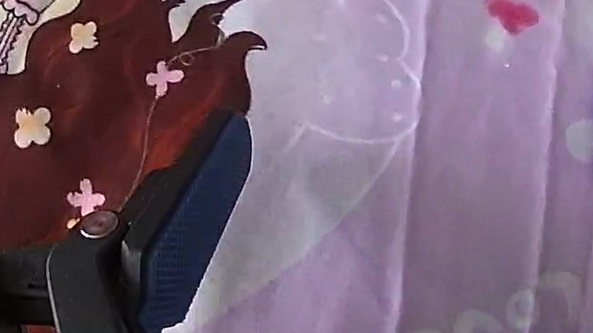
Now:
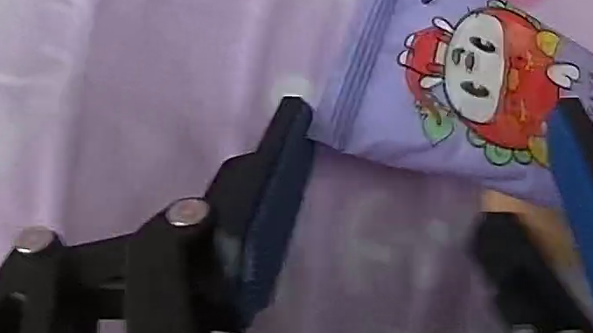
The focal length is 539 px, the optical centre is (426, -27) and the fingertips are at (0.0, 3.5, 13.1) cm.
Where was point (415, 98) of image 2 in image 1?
out of view
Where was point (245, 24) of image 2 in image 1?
[546, 84]
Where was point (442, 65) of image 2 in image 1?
out of view
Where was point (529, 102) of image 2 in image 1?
out of view
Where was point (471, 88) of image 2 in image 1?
out of view
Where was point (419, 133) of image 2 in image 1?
out of view
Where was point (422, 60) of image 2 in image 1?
out of view
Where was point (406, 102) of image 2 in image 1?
out of view
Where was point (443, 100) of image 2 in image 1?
out of view
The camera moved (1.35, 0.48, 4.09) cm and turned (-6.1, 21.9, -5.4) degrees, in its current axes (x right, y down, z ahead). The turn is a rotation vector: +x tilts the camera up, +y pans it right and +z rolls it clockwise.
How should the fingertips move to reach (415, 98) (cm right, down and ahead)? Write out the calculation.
Match in image 1: out of view, so can't triangulate
Depth ≈ 12.7 cm
Right of the camera = (x - centre x) × depth / focal length = (415 - 426) × 12.7 / 539 = -0.3 cm
Down from the camera = (y - centre y) × depth / focal length = (98 - (-27)) × 12.7 / 539 = 2.9 cm
Offset = (right, down, depth) - fingertips = (-0.3, 2.9, 12.7) - (0.0, 3.5, 13.1) = (-0.3, -0.6, -0.4) cm
Between the fingers? yes
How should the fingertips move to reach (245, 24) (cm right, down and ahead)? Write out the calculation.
Match in image 1: (546, 84)
Lens distortion: too large to triangulate
Depth ≈ 12.6 cm
Right of the camera ≈ -4.4 cm
Down from the camera ≈ 1.3 cm
Offset = (right, down, depth) - fingertips = (-4.4, 1.3, 12.6) - (0.0, 3.5, 13.1) = (-4.4, -2.2, -0.5) cm
Between the fingers? no
